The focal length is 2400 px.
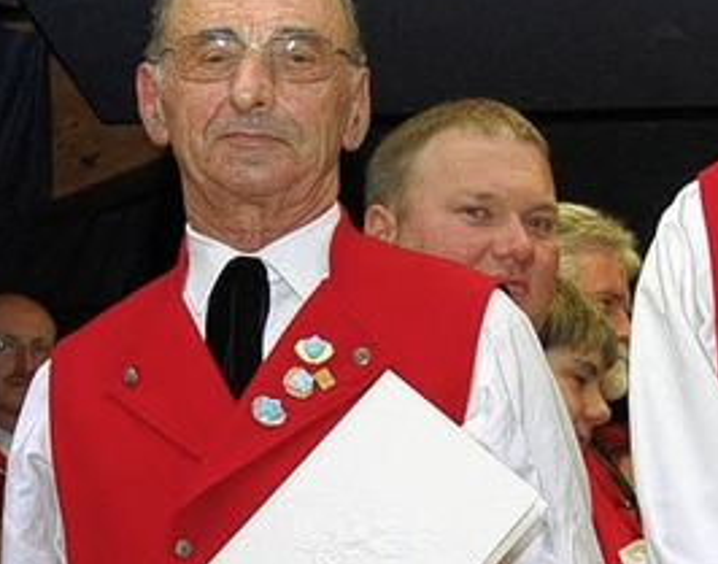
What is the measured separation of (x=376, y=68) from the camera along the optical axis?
7.08 meters

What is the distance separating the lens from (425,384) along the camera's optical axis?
99.9 inches

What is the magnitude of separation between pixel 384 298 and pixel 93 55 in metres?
4.52

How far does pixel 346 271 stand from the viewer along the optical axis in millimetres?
2648

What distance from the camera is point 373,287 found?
8.61 feet

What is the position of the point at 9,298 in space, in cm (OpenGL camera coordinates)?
(-92, -4, -631)

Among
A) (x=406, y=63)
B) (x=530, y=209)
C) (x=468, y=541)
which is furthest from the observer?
(x=406, y=63)

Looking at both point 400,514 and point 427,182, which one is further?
point 427,182

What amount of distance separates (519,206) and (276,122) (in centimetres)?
121

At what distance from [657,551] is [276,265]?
1.79 feet

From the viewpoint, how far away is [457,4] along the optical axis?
6.73 metres

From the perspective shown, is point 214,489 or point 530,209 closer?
point 214,489

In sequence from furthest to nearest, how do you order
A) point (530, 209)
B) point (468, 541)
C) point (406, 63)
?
point (406, 63)
point (530, 209)
point (468, 541)

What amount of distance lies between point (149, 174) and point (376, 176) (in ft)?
11.9

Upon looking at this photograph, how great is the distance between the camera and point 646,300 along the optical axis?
2.52 meters

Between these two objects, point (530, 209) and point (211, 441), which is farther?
point (530, 209)

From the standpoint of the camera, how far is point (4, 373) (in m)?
6.14

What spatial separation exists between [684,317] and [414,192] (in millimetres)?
1443

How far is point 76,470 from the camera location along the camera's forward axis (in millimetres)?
2559

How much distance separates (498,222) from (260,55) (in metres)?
1.17

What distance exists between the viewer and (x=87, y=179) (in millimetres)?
7552

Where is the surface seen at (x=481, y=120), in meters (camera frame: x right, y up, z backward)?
(0.20, 0.26, -3.93)

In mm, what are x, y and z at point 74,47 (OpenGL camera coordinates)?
(-821, 676, -6931)
